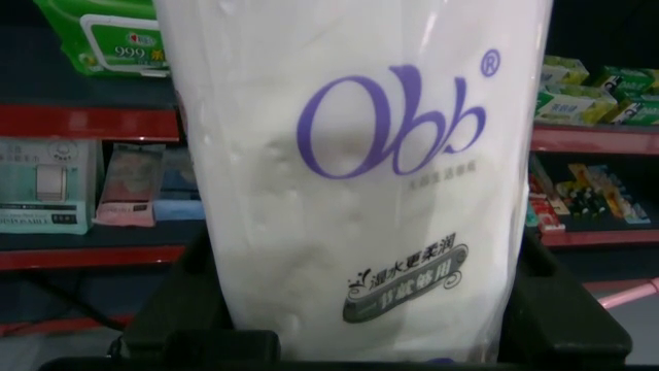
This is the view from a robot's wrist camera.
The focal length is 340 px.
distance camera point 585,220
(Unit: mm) 1033 millimetres
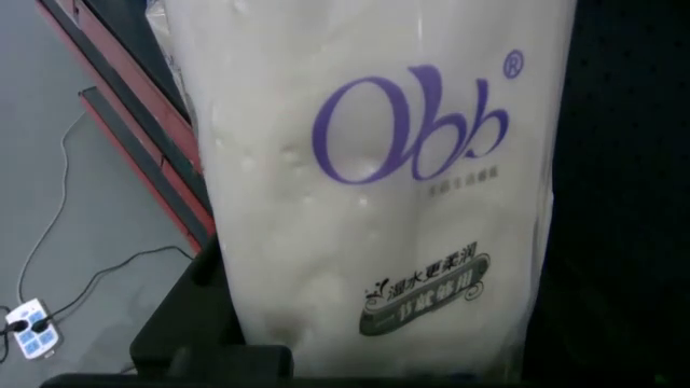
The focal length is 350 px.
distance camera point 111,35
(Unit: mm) 567 millimetres
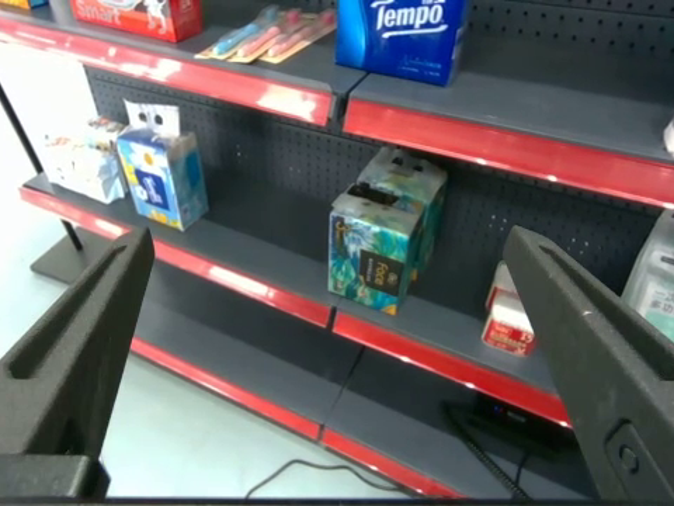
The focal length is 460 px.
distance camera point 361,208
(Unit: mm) 717 millimetres
